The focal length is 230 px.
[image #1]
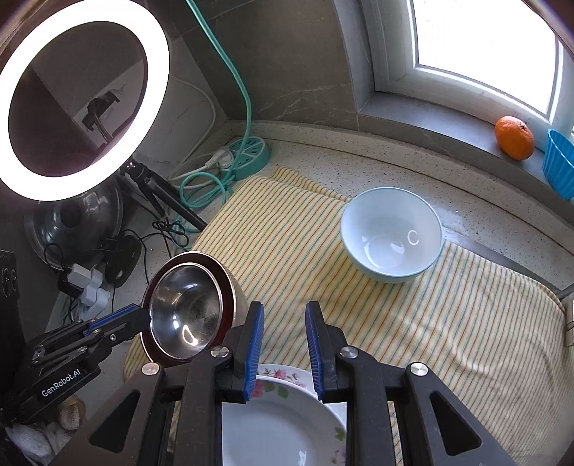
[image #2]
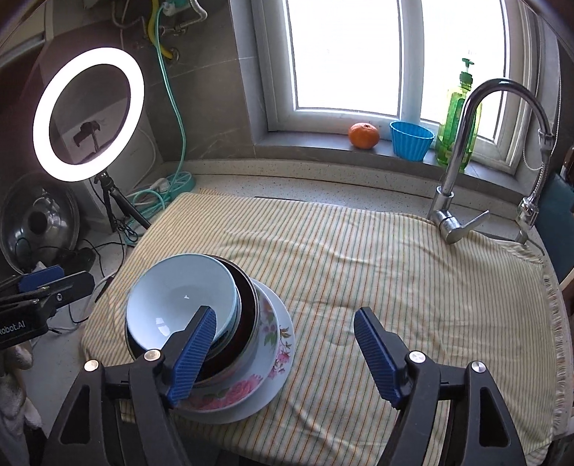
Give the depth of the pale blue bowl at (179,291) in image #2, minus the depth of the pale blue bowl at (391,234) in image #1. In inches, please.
-1.5 inches.
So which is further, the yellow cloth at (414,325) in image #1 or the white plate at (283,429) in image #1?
The yellow cloth.
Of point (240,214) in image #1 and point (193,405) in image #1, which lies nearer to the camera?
Point (193,405) in image #1.
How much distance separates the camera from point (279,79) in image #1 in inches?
14.3 inches.
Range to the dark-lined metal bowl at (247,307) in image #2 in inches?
7.8 inches.
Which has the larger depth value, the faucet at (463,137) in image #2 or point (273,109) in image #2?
Point (273,109) in image #2.
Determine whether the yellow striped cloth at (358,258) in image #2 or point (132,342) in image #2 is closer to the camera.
Point (132,342) in image #2.
